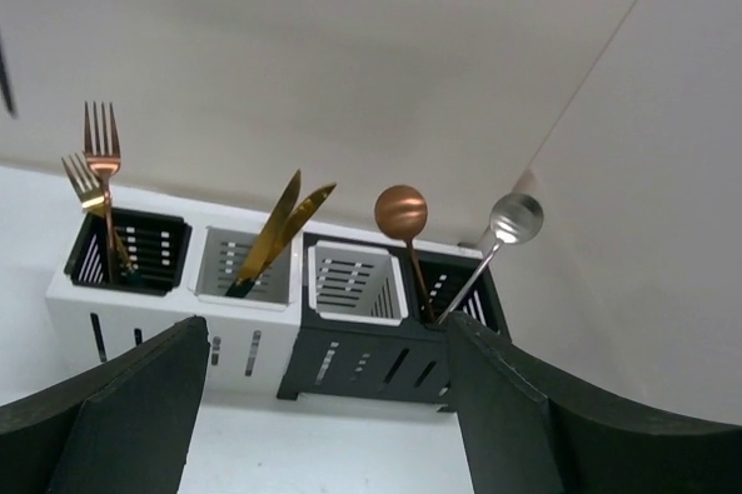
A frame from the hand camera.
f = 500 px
Which image half, right or left, should the arm drop a lid in so it shares a side with the silver spoon at x=516, y=220? right
In which direction, rightward or leftward from the camera, would a sideways sweep of the copper spoon at x=401, y=213 bring it into contact with the silver spoon at x=516, y=220? rightward
